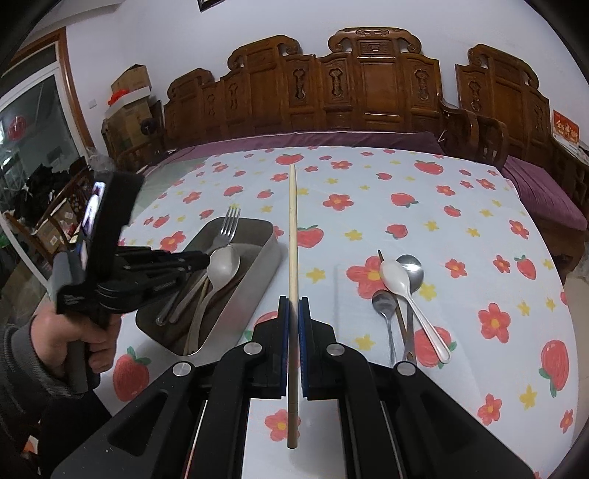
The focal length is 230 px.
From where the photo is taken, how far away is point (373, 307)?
246mm

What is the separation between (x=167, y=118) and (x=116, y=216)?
207.2 centimetres

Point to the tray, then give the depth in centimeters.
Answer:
[254,265], 25.7 centimeters

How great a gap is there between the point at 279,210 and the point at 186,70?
5.899ft

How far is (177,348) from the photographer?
0.801 ft

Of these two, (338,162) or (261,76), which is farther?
(261,76)

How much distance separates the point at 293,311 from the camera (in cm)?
11.7

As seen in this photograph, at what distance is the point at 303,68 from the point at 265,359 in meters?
1.45

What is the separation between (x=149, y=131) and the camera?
1.38m

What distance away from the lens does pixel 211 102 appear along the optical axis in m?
1.34

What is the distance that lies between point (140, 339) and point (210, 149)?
1.37 m

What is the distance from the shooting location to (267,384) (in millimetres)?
66

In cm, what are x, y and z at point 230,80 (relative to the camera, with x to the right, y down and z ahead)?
(-43.0, -115.7, 120.6)

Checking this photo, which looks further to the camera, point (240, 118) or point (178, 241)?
point (240, 118)

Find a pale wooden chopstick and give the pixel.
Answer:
[293, 236]

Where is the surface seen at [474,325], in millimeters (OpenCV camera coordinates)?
(214, 91, 192)

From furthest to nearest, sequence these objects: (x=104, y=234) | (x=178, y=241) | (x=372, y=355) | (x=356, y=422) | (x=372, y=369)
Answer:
(x=178, y=241) > (x=372, y=355) > (x=104, y=234) > (x=372, y=369) > (x=356, y=422)

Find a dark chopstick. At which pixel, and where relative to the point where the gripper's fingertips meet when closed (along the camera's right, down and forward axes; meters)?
(399, 317), offset (0.119, 0.041, 0.097)

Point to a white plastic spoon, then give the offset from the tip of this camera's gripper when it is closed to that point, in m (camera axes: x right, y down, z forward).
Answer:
(405, 291), offset (0.127, 0.012, 0.103)

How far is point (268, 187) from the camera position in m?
0.51

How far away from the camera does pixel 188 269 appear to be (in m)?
0.21
